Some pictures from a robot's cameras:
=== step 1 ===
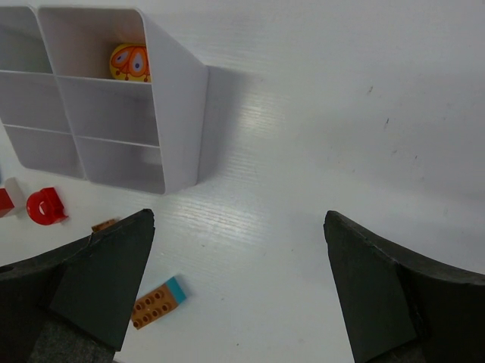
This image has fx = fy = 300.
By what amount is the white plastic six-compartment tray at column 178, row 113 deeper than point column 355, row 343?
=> Depth difference is 6.8 in.
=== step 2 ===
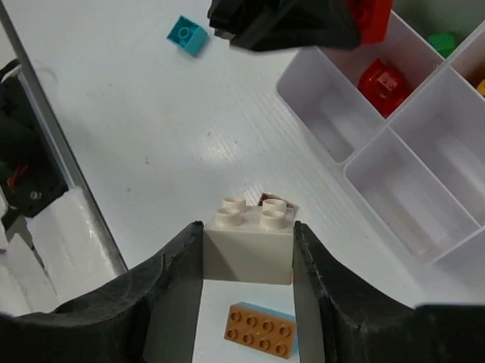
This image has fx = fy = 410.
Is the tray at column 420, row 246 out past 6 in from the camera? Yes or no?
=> yes
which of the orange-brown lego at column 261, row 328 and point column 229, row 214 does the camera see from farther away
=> I think the orange-brown lego at column 261, row 328.
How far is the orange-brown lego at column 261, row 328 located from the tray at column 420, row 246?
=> 6.3 in
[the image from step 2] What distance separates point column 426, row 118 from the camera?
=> Depth: 13.2 in.
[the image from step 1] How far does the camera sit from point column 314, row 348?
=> Roughly 13.0 in.
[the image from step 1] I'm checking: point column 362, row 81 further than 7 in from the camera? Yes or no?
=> yes
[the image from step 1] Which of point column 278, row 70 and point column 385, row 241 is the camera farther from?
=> I'd go with point column 278, row 70.
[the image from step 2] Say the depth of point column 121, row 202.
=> Looks like 19.0 in.
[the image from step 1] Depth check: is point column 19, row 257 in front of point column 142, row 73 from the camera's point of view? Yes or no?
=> no
